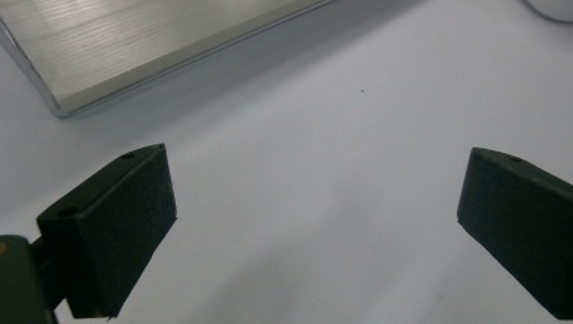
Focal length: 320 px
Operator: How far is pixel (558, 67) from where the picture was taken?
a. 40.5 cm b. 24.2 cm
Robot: b
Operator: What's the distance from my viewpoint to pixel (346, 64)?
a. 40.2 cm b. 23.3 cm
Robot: b
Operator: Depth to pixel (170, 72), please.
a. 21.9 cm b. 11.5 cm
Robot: a
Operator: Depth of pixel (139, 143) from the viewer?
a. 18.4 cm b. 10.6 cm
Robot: a
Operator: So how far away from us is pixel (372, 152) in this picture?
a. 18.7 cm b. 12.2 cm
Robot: a
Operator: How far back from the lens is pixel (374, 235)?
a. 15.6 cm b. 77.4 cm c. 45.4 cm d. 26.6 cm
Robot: a
